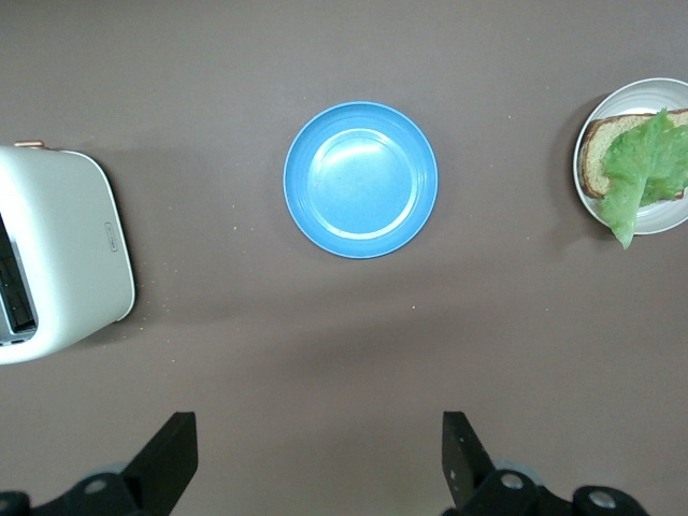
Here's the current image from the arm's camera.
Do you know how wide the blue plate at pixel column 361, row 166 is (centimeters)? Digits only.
19.9
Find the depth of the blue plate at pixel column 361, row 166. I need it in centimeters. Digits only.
55.0
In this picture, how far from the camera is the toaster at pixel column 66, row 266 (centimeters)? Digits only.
43.5
